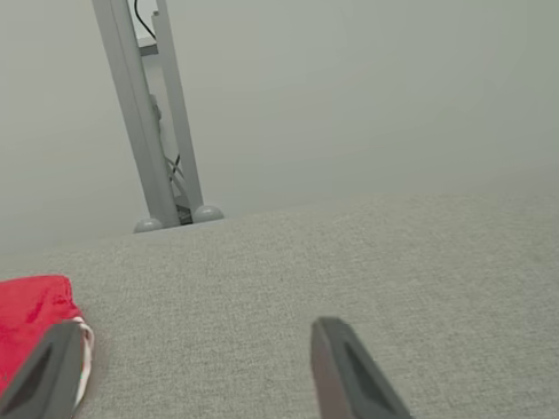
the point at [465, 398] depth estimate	0.231m
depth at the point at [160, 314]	0.297m
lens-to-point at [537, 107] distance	0.715m
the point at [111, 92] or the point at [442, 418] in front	The point at [442, 418]
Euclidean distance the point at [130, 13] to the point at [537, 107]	0.469m
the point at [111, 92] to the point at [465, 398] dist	0.522m
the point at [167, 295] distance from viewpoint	0.316m
